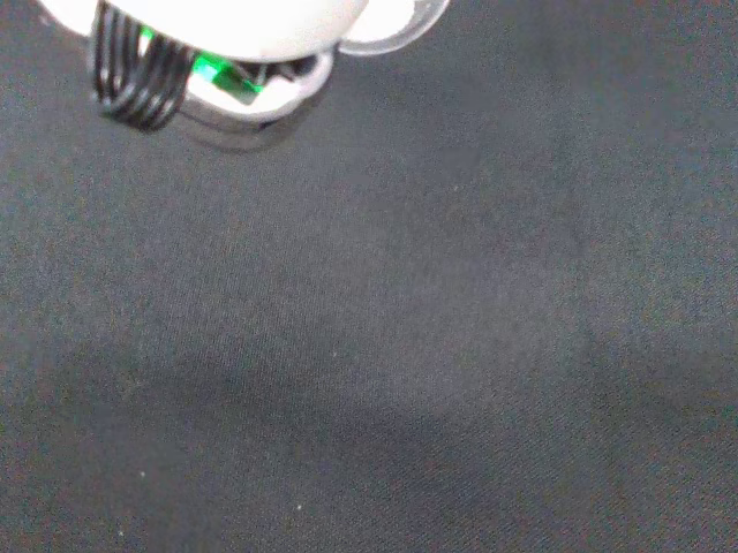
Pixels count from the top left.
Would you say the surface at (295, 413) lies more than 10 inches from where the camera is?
no

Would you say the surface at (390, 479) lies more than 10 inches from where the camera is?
no

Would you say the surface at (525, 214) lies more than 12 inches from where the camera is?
no

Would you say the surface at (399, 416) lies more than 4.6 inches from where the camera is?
yes

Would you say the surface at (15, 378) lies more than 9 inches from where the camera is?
no

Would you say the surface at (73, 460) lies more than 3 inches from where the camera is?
yes

